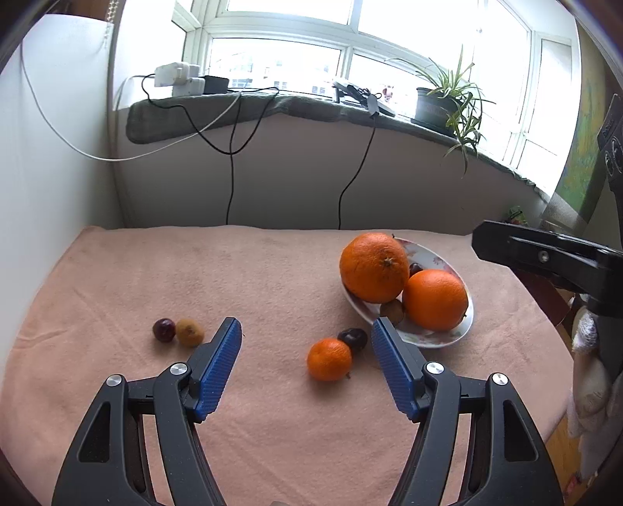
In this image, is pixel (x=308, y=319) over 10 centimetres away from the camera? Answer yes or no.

Yes

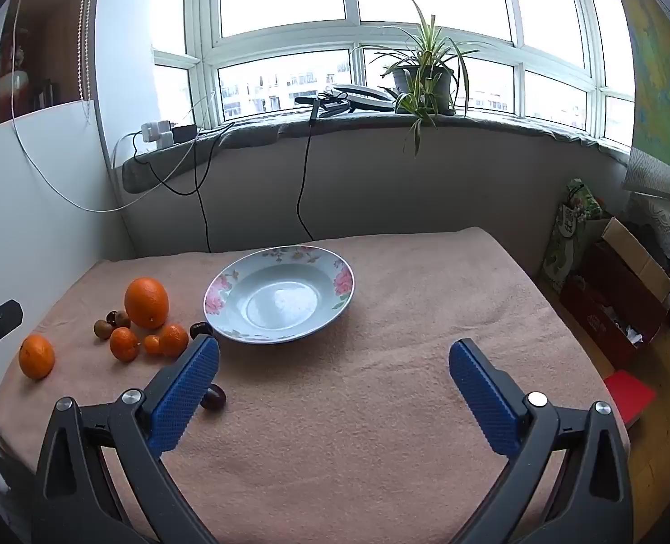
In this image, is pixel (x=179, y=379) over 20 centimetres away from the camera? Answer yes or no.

No

